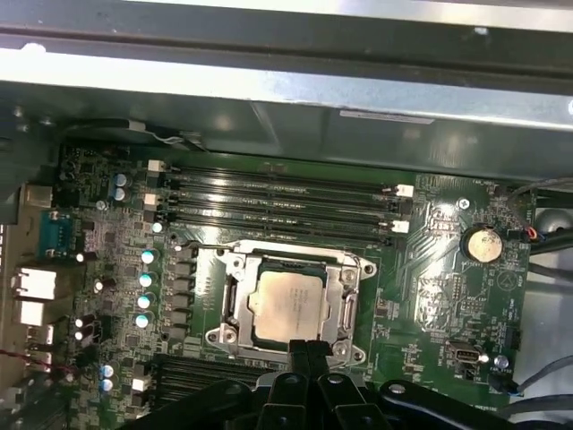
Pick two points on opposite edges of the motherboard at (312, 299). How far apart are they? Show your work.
Actual size ≈ 28.5 cm
Edges: (81, 285), (520, 313)
Apparent size = √((520 − 81)² + (313 − 285)²) = 440 px
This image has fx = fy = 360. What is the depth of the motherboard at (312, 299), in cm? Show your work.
Distance from the camera = focal length × actual size ÷ apparent size = 360 × 28.5 ÷ 440 = 23.3 cm
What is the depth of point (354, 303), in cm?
22.0
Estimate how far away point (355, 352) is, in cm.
22.6
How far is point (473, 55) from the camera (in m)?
0.070
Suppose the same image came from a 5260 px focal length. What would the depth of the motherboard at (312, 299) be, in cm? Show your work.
Distance from the camera = focal length × actual size ÷ apparent size = 5260 × 28.5 ÷ 440 = 340.7 cm
